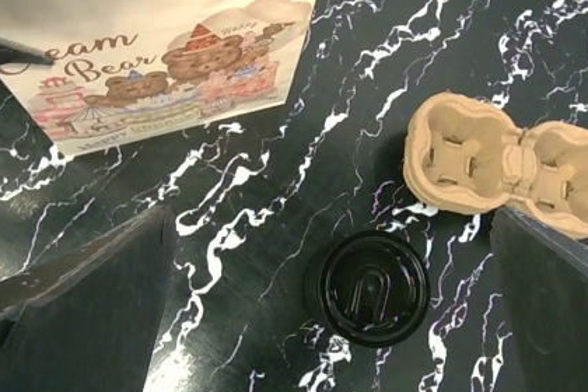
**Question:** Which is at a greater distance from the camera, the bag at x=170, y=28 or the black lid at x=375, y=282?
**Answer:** Looks like the black lid.

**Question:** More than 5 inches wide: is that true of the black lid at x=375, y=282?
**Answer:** no

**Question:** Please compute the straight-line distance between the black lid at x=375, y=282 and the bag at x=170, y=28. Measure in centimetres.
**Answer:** Around 24.8 centimetres, point to point.

